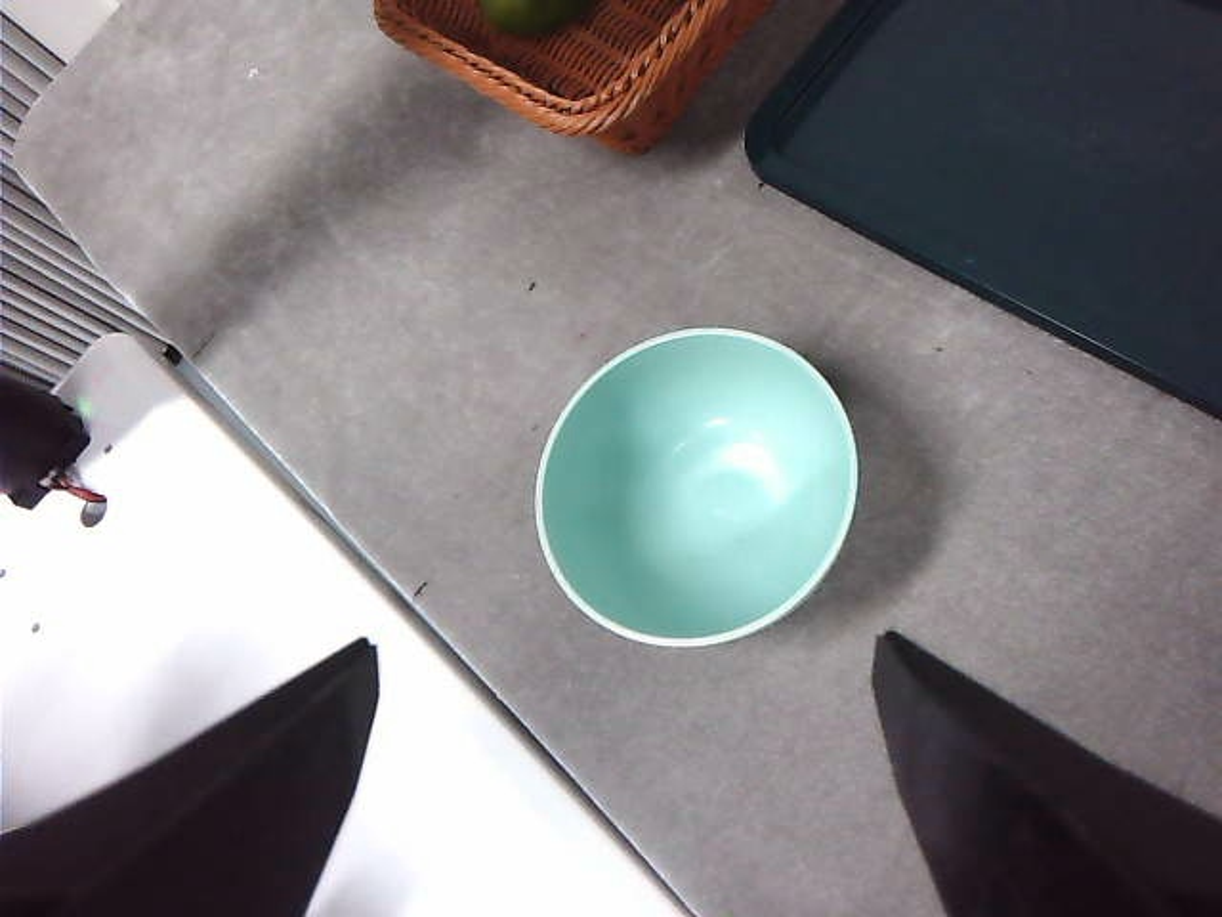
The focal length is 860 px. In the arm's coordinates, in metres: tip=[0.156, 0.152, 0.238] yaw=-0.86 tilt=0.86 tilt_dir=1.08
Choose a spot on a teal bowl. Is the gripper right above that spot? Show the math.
Teal bowl: pixel (697, 486)
Going straight down, the gripper lands at: (858, 773)
Gap right in the image ≈ -0.054 m
Gap up in the image ≈ 0.112 m
Image right, in the arm's axes = (cos(yaw), sin(yaw)) = (cos(-0.86), sin(-0.86)) = (0.652, -0.758)
Image up, in the arm's axes = (-sin(yaw), cos(yaw)) = (0.758, 0.652)
Move = gap right × image right + gap up × image up = -0.054 × (0.652, -0.758) + 0.112 × (0.758, 0.652) = (0.050, 0.114) m
New position = tip + move = (0.156, 0.152) + (0.050, 0.114) = (0.206, 0.266) m
Distance to move = √(0.050² + 0.114²) = 0.124 m
Lined up (within 0.02 m)? 0.124 ≥ 0.02, so no
